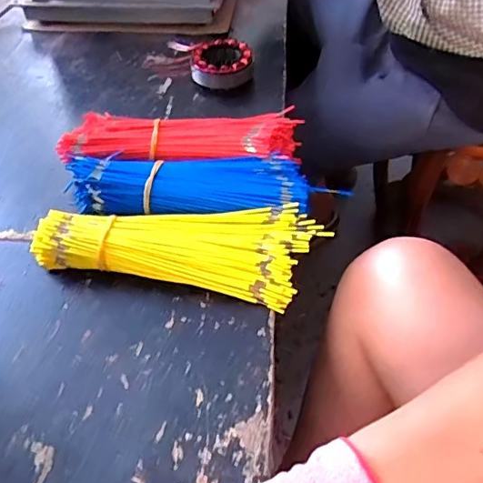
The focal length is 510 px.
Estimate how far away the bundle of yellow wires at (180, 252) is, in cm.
48.4
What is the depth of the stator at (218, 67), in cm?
71.6
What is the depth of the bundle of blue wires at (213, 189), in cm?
53.3
